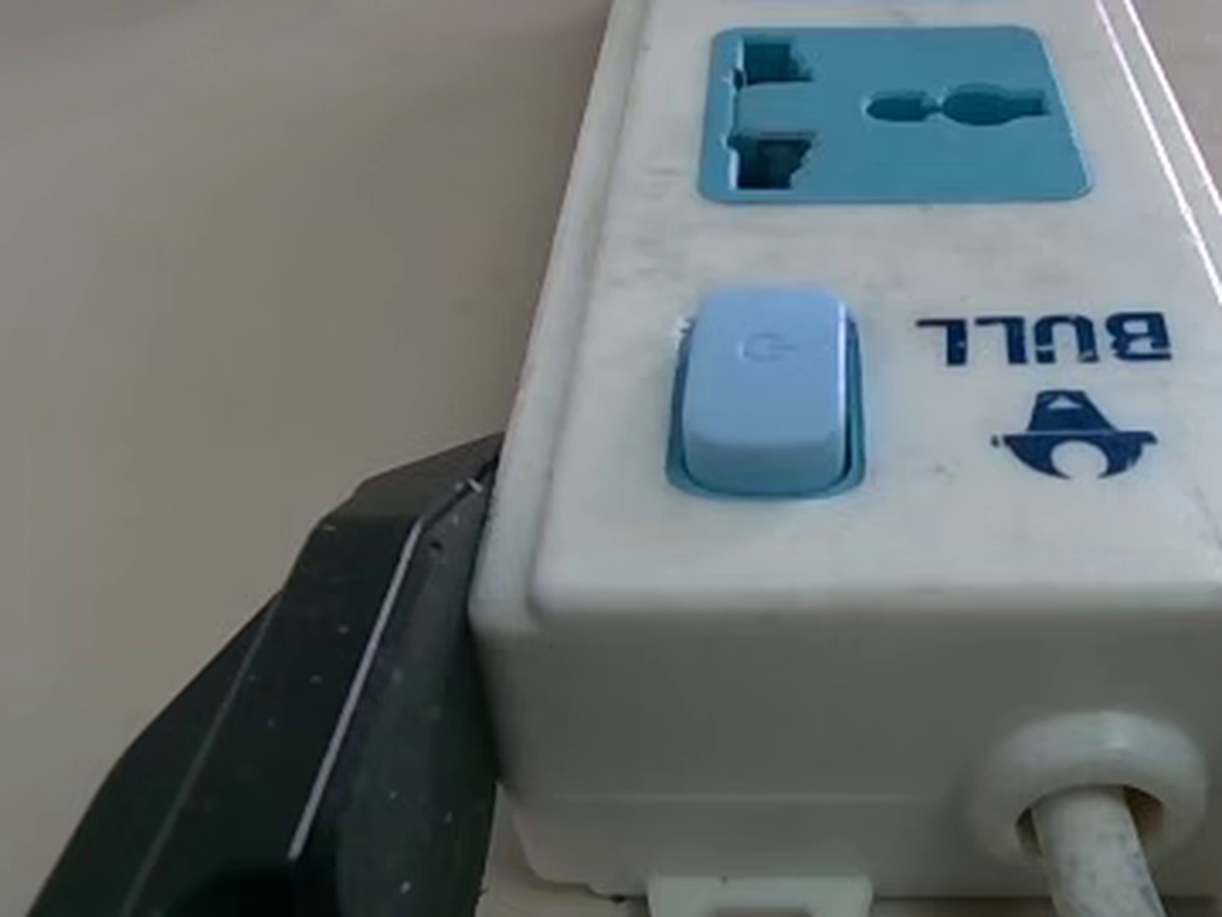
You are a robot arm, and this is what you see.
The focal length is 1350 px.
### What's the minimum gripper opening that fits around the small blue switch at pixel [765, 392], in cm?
roughly 1.1 cm

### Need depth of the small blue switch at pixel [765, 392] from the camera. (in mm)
The small blue switch at pixel [765, 392] sits about 88 mm away.

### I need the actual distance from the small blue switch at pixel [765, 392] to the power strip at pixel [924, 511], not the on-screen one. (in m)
That's roughly 0.013 m.

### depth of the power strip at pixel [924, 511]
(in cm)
8.4 cm or so.

